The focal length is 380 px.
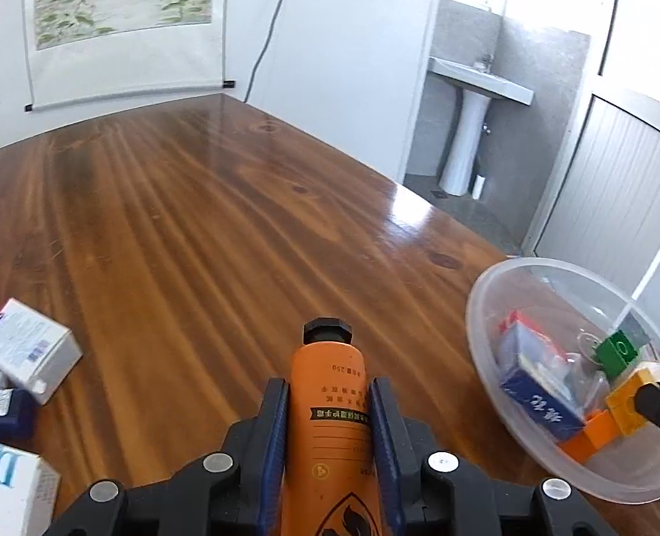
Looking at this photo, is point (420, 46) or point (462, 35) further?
point (462, 35)

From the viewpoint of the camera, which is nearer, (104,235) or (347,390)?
(347,390)

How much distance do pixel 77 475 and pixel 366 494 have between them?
0.165 meters

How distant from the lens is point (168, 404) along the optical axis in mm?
198

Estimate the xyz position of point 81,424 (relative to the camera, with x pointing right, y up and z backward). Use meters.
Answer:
(-0.145, -0.089, -0.174)

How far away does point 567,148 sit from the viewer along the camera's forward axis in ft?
4.620

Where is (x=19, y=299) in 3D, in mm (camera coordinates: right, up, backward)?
(-258, -21, -240)

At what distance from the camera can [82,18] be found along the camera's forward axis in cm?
85.3

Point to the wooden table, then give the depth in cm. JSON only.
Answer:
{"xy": [208, 225], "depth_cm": 34.4}

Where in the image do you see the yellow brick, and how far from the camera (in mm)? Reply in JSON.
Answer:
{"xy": [630, 405], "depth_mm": 161}

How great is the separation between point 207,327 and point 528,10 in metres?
2.305

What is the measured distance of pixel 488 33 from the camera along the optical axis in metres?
1.838

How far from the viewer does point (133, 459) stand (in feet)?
0.545

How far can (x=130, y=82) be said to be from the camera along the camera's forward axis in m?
1.041

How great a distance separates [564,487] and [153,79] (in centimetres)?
135.2

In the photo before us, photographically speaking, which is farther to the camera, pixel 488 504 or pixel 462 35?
pixel 462 35

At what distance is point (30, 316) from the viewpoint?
0.197 metres

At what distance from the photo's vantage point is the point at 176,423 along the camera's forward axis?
0.619ft

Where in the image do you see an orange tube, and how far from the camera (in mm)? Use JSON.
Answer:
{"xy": [332, 474], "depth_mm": 92}

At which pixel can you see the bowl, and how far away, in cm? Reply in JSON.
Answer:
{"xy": [493, 300], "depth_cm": 25.4}

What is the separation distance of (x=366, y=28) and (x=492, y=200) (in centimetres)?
141.4
